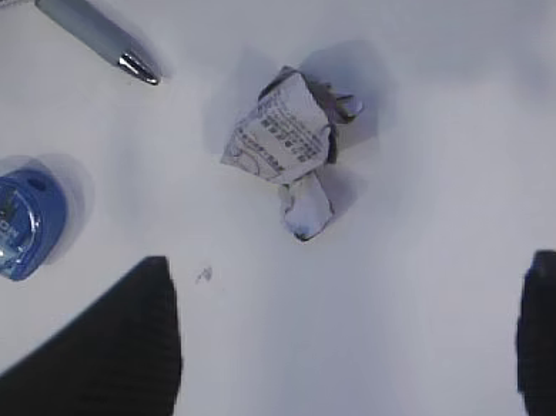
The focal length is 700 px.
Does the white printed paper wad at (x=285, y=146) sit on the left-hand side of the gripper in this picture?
yes

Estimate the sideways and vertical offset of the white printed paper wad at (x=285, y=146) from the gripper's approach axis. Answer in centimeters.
left: 2 centimeters / down: 4 centimeters

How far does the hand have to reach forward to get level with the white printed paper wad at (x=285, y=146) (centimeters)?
13 centimeters

